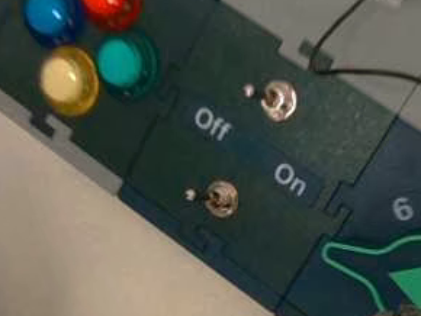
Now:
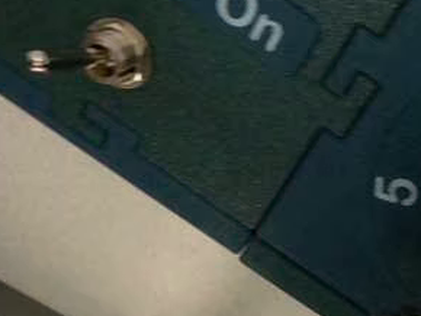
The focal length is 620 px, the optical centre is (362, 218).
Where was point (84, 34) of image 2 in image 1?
[207, 187]
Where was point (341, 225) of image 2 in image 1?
[332, 288]
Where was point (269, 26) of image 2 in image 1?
[299, 183]
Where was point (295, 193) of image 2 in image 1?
[307, 271]
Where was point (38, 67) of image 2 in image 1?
[190, 197]
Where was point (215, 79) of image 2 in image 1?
[270, 210]
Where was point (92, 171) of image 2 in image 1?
[168, 302]
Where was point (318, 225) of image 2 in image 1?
[319, 289]
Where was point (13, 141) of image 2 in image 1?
[117, 282]
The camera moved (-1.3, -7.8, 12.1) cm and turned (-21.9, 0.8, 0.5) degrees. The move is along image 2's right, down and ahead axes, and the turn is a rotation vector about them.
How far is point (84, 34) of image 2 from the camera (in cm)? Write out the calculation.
In image 1: (207, 187)
Lens distortion: small
Corrected for the turn = (207, 187) rotated by (21.9, -0.8, -0.5) degrees = (180, -67)
Parallax in y = -67 - 34 = -101 px
Pixels from centre = -67 - 218 = -285 px
Depth = (focal length * move down - pixels from centre * move ahead) / parallax = (620 * (-7.8) - (-285) * 12.1) / (-101) = (-4836 - (-3448.5)) / (-101) = -1387.5 / (-101) = 13.7 cm
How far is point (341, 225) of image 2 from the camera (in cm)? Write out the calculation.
In image 1: (332, 288)
Lens distortion: small
Corrected for the turn = (332, 288) rotated by (21.9, -0.8, -0.5) degrees = (322, 47)
Parallax in y = 47 - 225 = -178 px
Pixels from centre = 47 - 218 = -171 px
Depth = (focal length * move down - pixels from centre * move ahead) / parallax = (620 * (-7.8) - (-171) * 12.1) / (-178) = (-4836 - (-2069.1)) / (-178) = -2766.9 / (-178) = 15.5 cm
